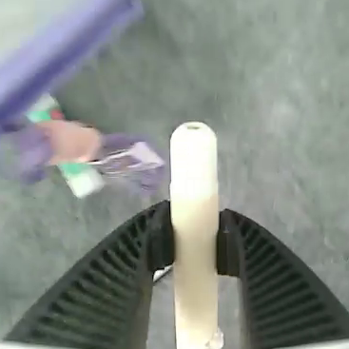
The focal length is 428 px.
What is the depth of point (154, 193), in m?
0.28
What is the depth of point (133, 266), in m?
0.10
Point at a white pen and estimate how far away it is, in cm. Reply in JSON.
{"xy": [194, 172], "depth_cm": 12.0}
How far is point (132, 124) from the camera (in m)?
0.28
